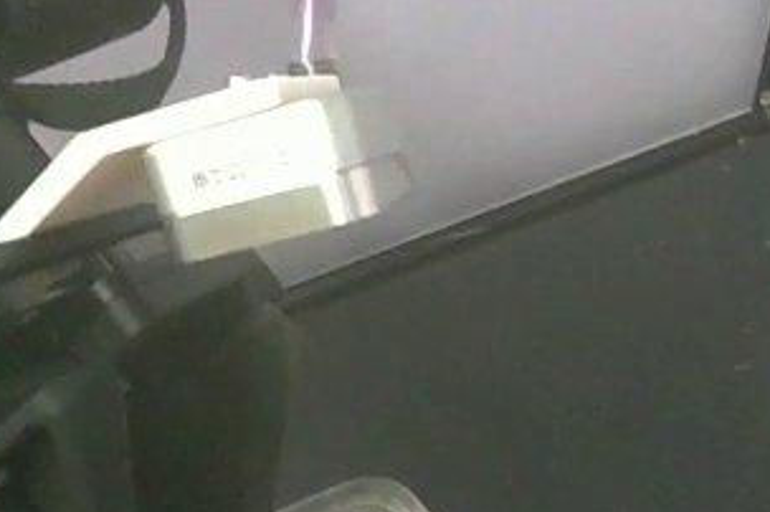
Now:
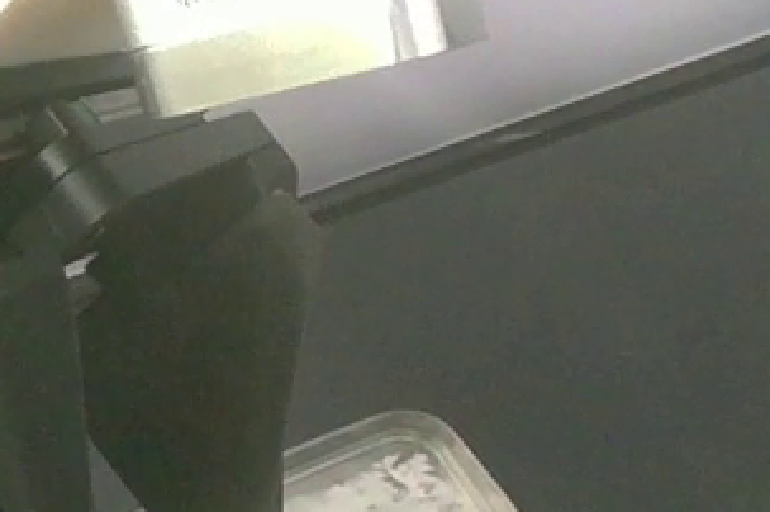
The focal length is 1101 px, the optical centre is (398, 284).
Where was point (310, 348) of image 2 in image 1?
[287, 426]
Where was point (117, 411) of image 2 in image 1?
[136, 471]
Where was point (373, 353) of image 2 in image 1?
[342, 429]
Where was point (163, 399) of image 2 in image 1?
[171, 460]
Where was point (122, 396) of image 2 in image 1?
[140, 459]
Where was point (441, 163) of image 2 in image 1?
[401, 259]
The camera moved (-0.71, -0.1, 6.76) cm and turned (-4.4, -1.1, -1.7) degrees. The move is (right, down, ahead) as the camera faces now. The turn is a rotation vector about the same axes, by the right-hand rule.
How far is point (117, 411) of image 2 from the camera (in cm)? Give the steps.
Match in image 1: (136, 471)
Lens distortion: small
Corrected for the turn = (136, 471) rotated by (4.4, 1.1, 1.7) degrees = (157, 377)
Disparity in x = 157 - 117 = 40 px
Pixels from centre = 157 - 398 = -241 px
Depth = (focal length * move right - pixels from centre * move ahead) / disparity = (1101 * (-0.71) - (-241) * 6.76) / 40 = (-781.71 - (-1629.16)) / 40 = 847.45 / 40 = 21.2 cm
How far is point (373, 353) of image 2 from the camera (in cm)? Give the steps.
Match in image 1: (342, 429)
Lens distortion: small
Corrected for the turn = (342, 429) rotated by (4.4, 1.1, 1.7) degrees = (361, 342)
Disparity in x = 361 - 373 = -12 px
Pixels from centre = 361 - 398 = -37 px
Depth = (focal length * move right - pixels from centre * move ahead) / disparity = (1101 * (-0.71) - (-37) * 6.76) / (-12) = (-781.71 - (-250.12)) / (-12) = -531.59 / (-12) = 44.3 cm
